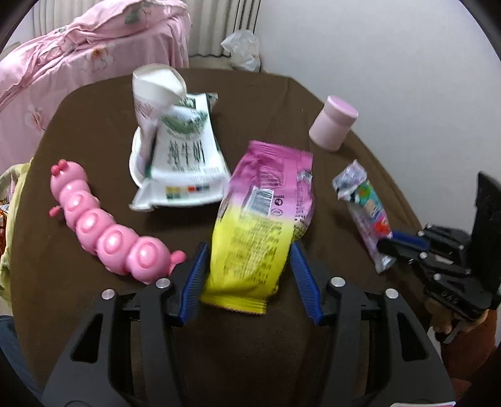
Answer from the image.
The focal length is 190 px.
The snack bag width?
4.8 centimeters
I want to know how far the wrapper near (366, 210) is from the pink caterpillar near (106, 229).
20.2 centimeters
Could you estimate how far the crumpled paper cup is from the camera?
10.3 centimeters
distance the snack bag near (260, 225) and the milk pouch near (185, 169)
7.0 centimeters
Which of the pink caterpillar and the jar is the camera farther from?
The jar
